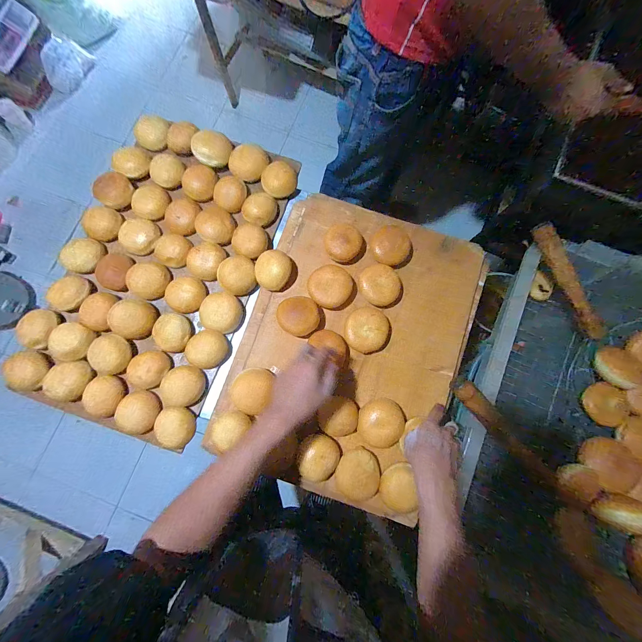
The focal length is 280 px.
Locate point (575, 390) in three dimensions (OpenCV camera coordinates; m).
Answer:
(0.520, 0.141, 0.579)

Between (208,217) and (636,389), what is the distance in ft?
3.104

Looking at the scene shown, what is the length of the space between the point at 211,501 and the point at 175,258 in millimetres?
513

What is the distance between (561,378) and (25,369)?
1.112 meters

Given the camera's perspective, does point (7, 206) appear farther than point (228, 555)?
Yes

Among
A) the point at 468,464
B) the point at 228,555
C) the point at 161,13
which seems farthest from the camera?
the point at 161,13

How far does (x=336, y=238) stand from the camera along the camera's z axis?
610 millimetres

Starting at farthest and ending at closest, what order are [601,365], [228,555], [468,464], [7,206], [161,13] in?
[161,13]
[7,206]
[601,365]
[468,464]
[228,555]

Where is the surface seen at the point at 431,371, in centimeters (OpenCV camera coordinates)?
(23.6, 10.9, 60.8)

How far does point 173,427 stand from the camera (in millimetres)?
591

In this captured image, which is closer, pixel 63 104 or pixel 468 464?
pixel 468 464

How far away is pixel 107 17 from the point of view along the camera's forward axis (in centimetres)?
171.2

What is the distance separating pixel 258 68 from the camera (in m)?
1.544

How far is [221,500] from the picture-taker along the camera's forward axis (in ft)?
1.209

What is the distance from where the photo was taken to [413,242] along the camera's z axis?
2.194 feet

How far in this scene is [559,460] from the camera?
53.3 cm

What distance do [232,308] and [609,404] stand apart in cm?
78.5

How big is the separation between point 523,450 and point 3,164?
256.4cm

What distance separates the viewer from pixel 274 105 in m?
1.637

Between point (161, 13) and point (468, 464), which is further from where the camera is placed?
point (161, 13)

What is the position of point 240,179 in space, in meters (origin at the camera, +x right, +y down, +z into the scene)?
(-0.191, -0.334, 0.673)

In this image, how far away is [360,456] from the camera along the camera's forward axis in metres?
0.547

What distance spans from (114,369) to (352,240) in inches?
22.52
